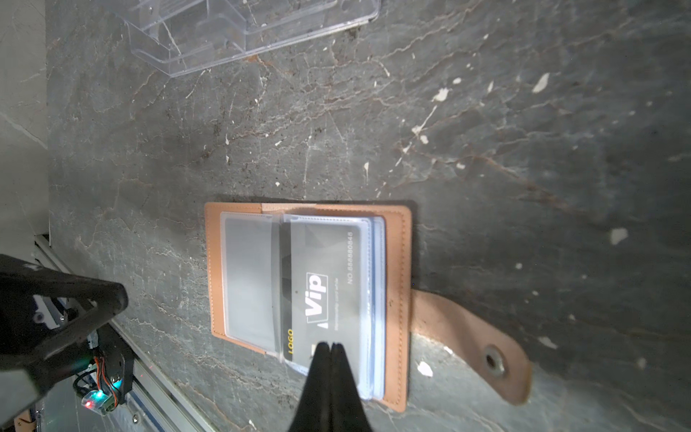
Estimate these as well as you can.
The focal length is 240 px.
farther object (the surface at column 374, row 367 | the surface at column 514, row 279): the surface at column 374, row 367
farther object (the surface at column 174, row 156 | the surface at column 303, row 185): the surface at column 174, row 156
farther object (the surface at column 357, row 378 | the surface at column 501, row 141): the surface at column 501, row 141
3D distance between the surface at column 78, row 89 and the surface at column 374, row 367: 48.3 cm
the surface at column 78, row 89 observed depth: 33.1 cm
